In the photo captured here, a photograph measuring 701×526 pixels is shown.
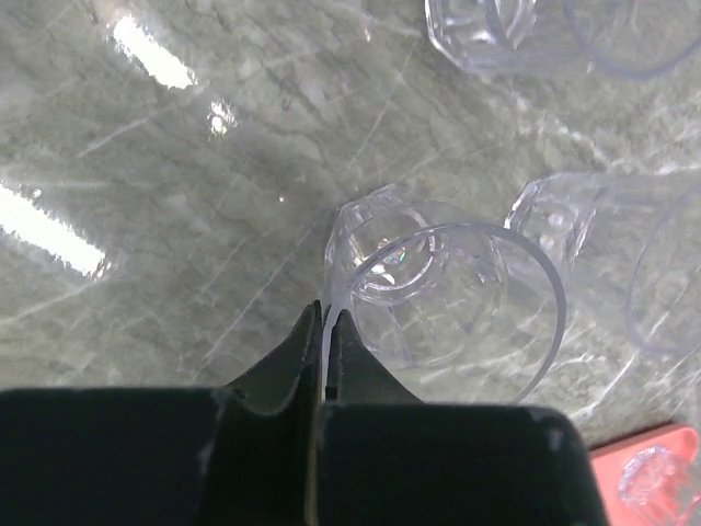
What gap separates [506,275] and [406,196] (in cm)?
9.0

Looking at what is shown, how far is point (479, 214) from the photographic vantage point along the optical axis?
24.6 centimetres

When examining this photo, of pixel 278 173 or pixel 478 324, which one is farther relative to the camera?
pixel 478 324

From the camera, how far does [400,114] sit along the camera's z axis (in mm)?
210

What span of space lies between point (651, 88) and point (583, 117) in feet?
0.180

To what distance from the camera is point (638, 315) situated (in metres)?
0.331

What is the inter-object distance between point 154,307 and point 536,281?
0.227 metres

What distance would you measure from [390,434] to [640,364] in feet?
1.334

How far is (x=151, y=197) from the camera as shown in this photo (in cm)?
18.2

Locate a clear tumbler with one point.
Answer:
[444,296]

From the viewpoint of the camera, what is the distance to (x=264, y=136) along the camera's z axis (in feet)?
0.627

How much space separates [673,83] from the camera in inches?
10.57

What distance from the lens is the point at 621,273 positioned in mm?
308

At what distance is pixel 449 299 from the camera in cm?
25.7

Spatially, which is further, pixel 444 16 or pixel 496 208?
pixel 496 208

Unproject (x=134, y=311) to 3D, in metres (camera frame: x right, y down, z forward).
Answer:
(-0.098, 0.021, 0.194)

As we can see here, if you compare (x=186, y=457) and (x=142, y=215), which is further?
(x=142, y=215)

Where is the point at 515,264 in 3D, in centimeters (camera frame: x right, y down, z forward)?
(10.4, -0.1, 26.7)
